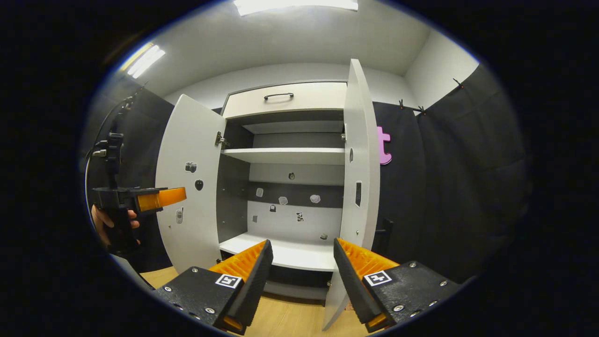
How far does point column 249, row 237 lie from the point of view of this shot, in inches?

27

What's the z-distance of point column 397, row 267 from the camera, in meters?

0.06

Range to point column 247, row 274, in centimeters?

8

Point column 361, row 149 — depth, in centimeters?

22

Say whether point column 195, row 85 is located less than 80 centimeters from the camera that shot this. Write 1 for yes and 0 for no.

0

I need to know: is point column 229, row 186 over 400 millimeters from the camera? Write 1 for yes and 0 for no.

1

